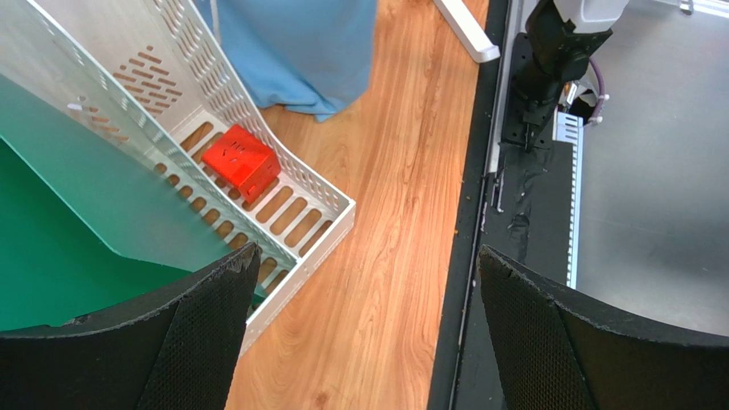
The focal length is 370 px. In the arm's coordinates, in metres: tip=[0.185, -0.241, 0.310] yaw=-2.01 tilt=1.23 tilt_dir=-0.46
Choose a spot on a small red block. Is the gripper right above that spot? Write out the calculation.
Small red block: at (239, 155)
Going straight down, the gripper lands at: (355, 314)
Error right in the picture ~ -0.135 m
Error up in the picture ~ 0.165 m
Picture right, in the arm's axes = (cos(yaw), sin(yaw)) = (cos(-2.01), sin(-2.01)) = (-0.425, -0.905)
Picture up, in the arm's axes = (-sin(yaw), cos(yaw)) = (0.905, -0.425)
Move = error right * picture right + error up * picture up = -0.135 * (-0.425, -0.905) + 0.165 * (0.905, -0.425) = (0.207, 0.052) m
New position = tip + move = (0.185, -0.241) + (0.207, 0.052) = (0.392, -0.189) m
Length of the move = sqrt(0.207**2 + 0.052**2) = 0.213 m
Lined up (within 0.02 m)? 0.213 >= 0.02, so no
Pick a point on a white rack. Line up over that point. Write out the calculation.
White rack: at (122, 61)
Going straight down, the gripper lands at: (355, 314)
Error right in the picture ~ -0.235 m
Error up in the picture ~ 0.222 m
Picture right, in the arm's axes = (cos(yaw), sin(yaw)) = (cos(-2.01), sin(-2.01)) = (-0.425, -0.905)
Picture up, in the arm's axes = (-sin(yaw), cos(yaw)) = (0.905, -0.425)
Move = error right * picture right + error up * picture up = -0.235 * (-0.425, -0.905) + 0.222 * (0.905, -0.425) = (0.301, 0.118) m
New position = tip + move = (0.185, -0.241) + (0.301, 0.118) = (0.486, -0.123) m
Length of the move = sqrt(0.301**2 + 0.118**2) = 0.323 m
Already lined up (within 0.02 m)? 0.323 >= 0.02, so no
